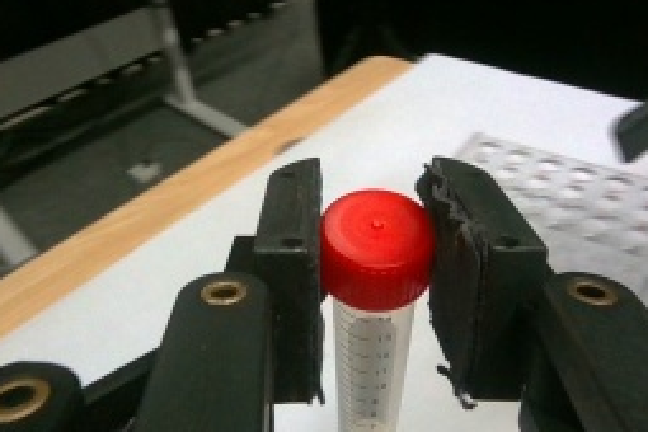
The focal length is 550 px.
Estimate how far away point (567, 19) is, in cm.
108.8
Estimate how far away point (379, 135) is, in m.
0.599
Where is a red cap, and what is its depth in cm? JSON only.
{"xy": [377, 222], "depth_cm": 9.4}
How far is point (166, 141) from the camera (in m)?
1.867
